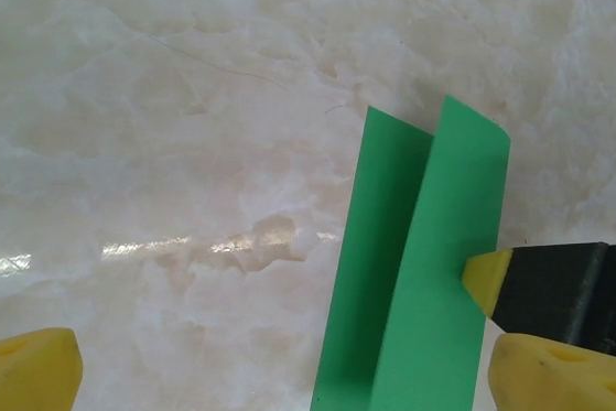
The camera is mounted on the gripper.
> You're looking through the wrist camera. How would you move to aim straight at the thin bright green paper sheet located at (420, 388)? Measure in centimeters.
Right: 6.8 centimetres; down: 11.0 centimetres
> If the gripper moves 10 centimetres in the direction it points, is it still short of the thin bright green paper sheet located at (420, 388), or not? True or false?
False
